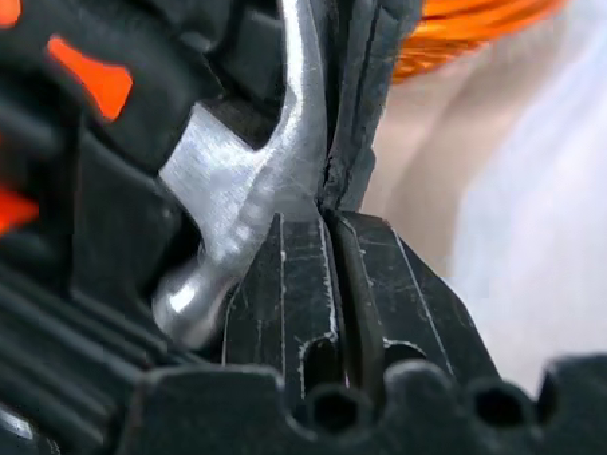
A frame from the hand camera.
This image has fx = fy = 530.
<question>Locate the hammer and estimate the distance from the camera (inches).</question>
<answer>x=249, y=179, 4.4 inches</answer>
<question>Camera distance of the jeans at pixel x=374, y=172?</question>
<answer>The camera can't see the jeans from here.</answer>
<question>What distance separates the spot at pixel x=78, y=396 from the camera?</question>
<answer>About 5.5 inches.</answer>
